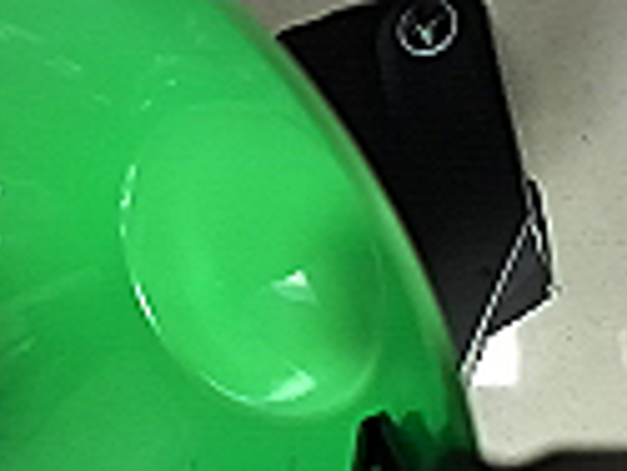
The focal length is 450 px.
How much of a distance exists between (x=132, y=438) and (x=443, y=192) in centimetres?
32.9

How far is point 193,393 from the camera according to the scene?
6.86 inches

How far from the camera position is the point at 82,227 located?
0.17 m

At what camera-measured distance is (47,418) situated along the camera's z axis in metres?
0.17

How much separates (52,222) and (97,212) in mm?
16

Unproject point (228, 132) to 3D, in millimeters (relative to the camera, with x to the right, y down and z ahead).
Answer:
(-27, -33, 146)

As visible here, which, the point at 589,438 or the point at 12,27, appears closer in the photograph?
the point at 12,27

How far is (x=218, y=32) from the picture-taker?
0.11 meters

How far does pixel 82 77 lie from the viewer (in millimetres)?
138

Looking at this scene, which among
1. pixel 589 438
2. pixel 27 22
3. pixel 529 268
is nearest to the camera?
pixel 27 22

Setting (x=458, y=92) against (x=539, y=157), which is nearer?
(x=458, y=92)

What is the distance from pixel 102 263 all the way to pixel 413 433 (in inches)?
5.03

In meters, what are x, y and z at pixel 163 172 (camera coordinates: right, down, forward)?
(-0.052, -0.022, 0.160)

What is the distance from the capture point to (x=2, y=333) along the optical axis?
0.564 feet

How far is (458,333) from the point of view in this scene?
0.40m

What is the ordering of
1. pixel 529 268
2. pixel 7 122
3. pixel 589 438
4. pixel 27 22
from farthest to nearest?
pixel 589 438 → pixel 529 268 → pixel 7 122 → pixel 27 22

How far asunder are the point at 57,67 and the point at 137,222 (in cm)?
5.7

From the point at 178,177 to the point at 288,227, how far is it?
0.142 ft

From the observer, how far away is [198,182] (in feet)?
0.51

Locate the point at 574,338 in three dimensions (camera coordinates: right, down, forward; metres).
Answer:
(0.379, 0.150, 0.648)

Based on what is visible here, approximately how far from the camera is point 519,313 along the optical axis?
45.4 centimetres

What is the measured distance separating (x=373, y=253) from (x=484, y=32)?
1.259 feet

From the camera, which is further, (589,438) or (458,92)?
(589,438)
